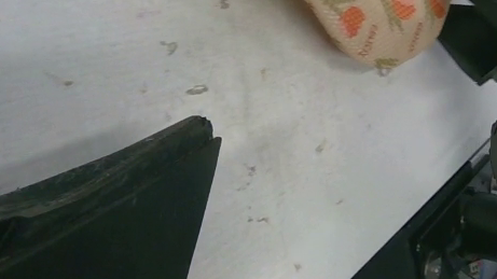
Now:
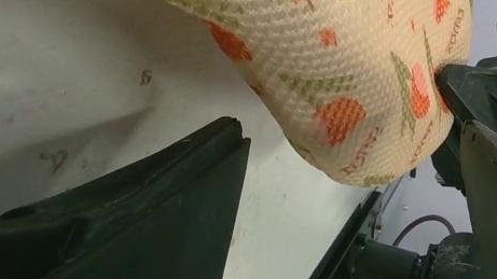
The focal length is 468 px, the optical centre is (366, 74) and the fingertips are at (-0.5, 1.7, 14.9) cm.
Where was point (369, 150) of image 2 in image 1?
[372, 40]
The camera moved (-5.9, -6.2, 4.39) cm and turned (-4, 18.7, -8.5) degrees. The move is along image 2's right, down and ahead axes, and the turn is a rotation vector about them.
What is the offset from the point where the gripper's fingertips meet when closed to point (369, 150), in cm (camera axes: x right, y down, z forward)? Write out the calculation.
In image 1: (372, 40)
Lens distortion: small
Without the rotation = (372, 40) rotated by (4, -18.7, 8.5) degrees = (222, -6)
Parallax in y = -6 − 150 = -156 px
Pixels from centre = -6 − 74 = -80 px
Depth = (focal length × move down − pixels from centre × move ahead) / parallax = (468 × (-6.2) − (-80) × 4.39) / (-156) = (-2901.6 − (-351.2)) / (-156) = -2550.4 / (-156) = 16.3 cm
Right of the camera = (x − centre x) × depth / focal length = (369 − 366) × 16.3 / 468 = 0.1 cm
Down from the camera = (y − centre y) × depth / focal length = (150 − 74) × 16.3 / 468 = 2.6 cm
Offset = (right, down, depth) − fingertips = (0.1, 2.6, 16.3) − (-0.5, 1.7, 14.9) = (0.6, 0.9, 1.4) cm
Is that point where the fingertips would close? maybe
